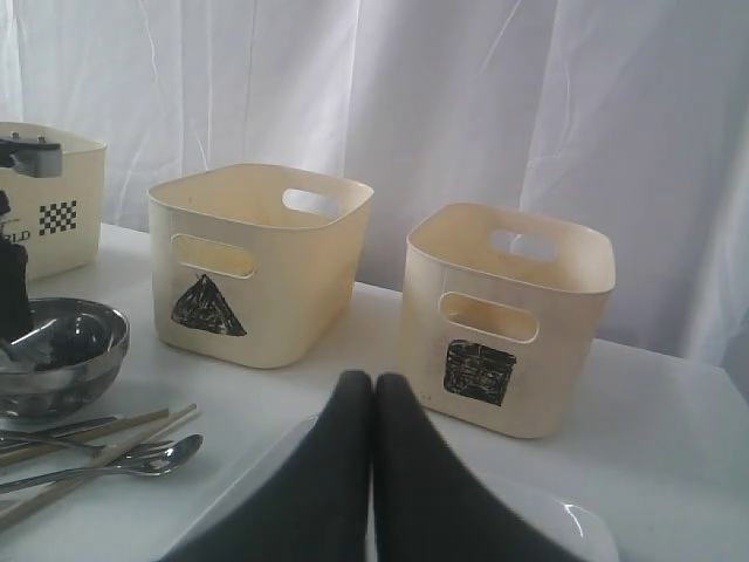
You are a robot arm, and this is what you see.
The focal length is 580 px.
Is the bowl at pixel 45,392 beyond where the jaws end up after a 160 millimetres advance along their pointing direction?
yes
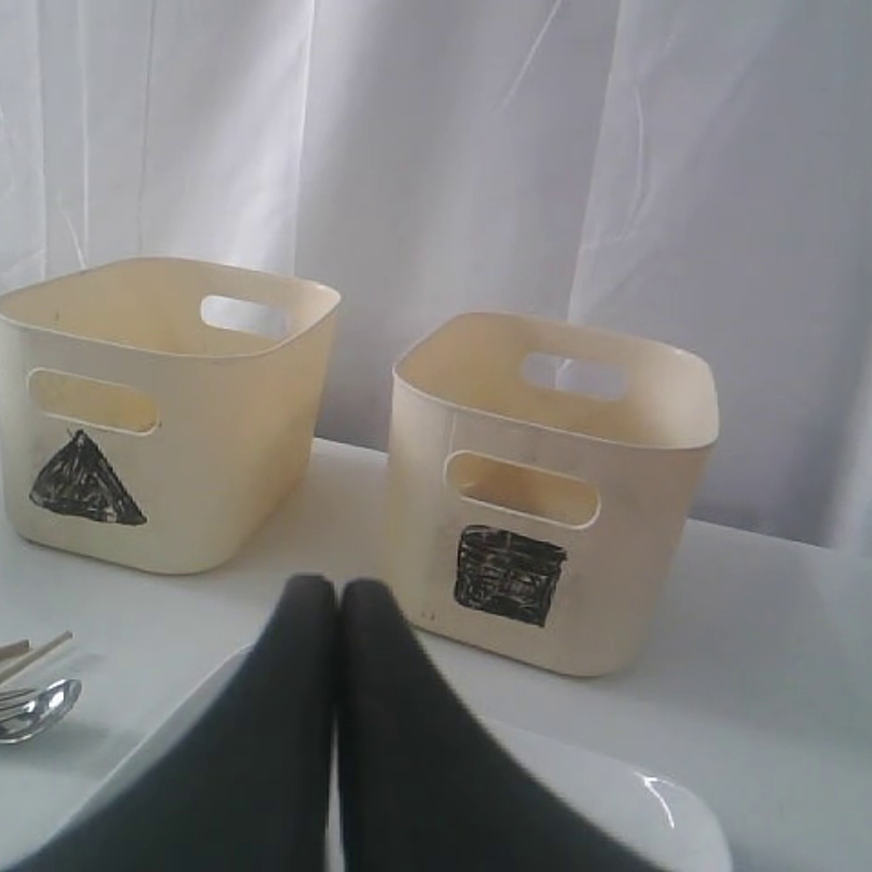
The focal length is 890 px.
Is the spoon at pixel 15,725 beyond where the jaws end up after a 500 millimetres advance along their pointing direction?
no
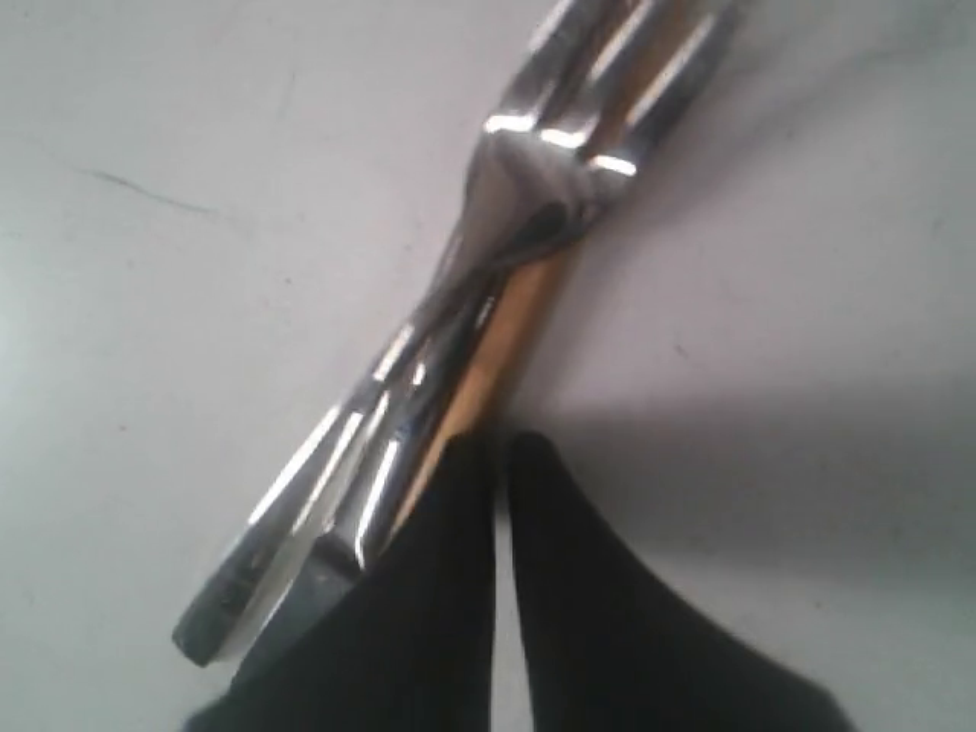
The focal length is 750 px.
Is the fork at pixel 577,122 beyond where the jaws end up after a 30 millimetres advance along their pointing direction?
no
